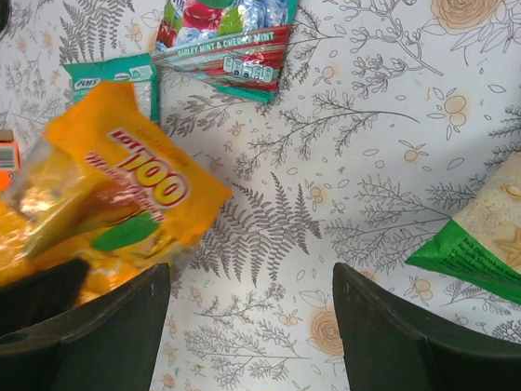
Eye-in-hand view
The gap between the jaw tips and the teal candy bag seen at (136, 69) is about 11.8 inches.
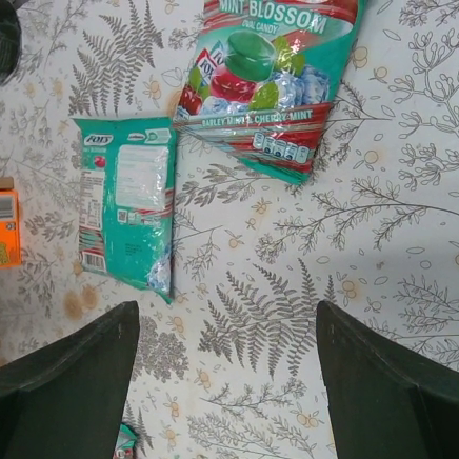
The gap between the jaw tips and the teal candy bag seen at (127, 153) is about 11.3 inches.
